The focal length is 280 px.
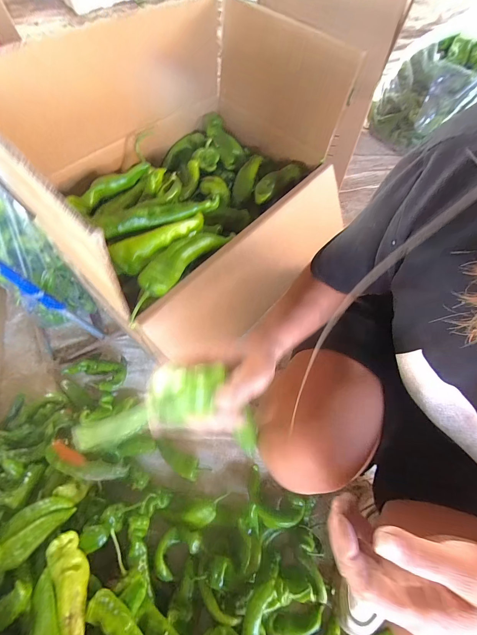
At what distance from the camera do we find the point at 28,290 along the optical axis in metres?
0.524

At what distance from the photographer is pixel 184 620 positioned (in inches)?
20.53

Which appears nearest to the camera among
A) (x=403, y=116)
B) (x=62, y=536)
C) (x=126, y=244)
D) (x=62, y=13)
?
(x=126, y=244)

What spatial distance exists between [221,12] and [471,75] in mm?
876

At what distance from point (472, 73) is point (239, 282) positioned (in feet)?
3.555

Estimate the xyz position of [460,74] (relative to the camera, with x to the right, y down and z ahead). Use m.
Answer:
(0.724, -0.793, 0.897)

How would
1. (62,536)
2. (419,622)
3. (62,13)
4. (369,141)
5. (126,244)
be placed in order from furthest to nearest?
(62,13), (369,141), (62,536), (126,244), (419,622)

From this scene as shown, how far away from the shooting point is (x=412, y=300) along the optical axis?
228 mm

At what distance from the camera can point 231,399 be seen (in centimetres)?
21.5

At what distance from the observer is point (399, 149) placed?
3.692 ft

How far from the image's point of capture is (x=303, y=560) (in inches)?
21.75

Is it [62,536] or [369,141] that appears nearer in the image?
[62,536]

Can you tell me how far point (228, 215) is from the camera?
1.905ft

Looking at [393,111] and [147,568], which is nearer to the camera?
[147,568]

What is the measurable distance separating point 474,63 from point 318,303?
119.1 centimetres

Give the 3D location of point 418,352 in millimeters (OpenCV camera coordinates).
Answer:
(162, 31, 248)

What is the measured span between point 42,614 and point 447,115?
5.283 feet

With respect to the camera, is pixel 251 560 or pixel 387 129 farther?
pixel 387 129

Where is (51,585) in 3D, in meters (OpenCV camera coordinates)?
(-0.315, 0.452, 0.465)

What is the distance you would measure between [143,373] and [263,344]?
593mm

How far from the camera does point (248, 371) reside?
24.7 cm

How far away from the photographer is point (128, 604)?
0.475 meters

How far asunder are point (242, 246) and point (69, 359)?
0.630 meters
